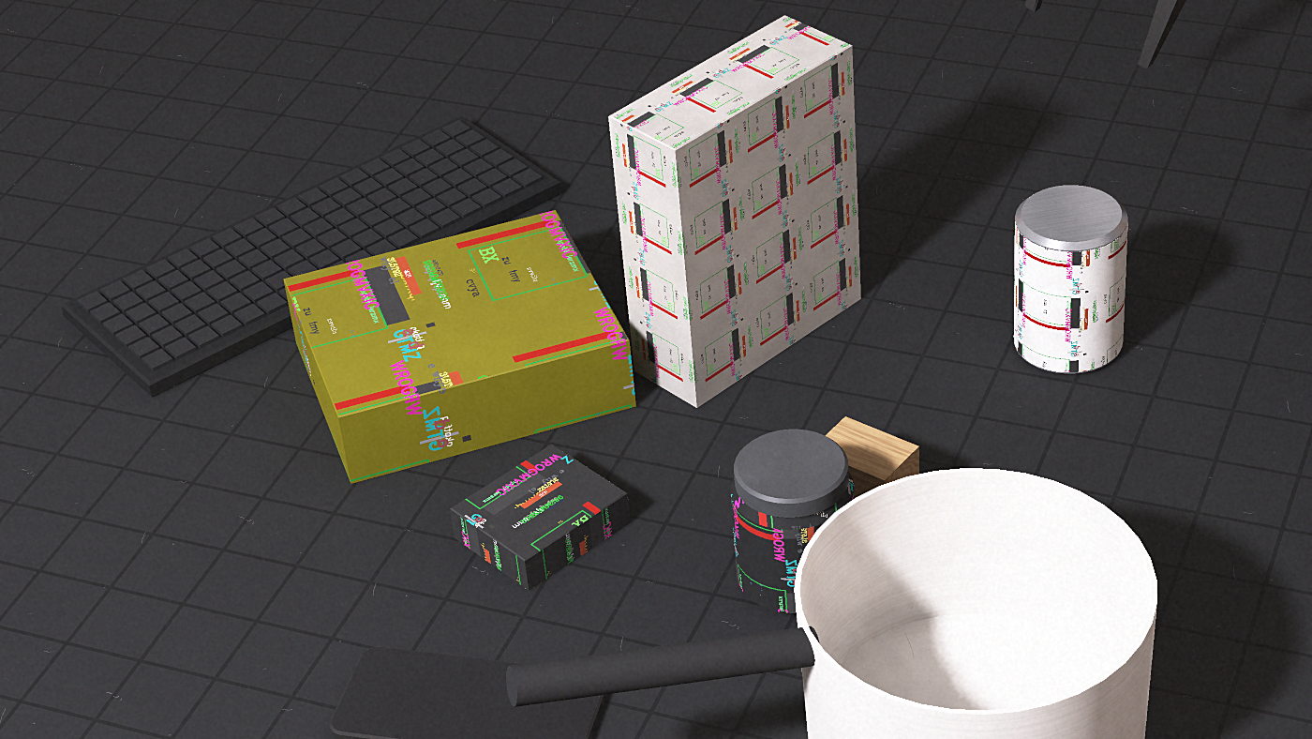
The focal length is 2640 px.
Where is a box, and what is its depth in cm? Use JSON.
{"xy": [540, 516], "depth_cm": 167.5}
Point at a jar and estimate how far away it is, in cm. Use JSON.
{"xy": [783, 508], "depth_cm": 157.0}
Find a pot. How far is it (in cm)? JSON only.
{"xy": [936, 620], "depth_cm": 160.6}
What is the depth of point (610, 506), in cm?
168.1
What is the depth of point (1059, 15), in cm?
215.9
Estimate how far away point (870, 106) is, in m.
2.073
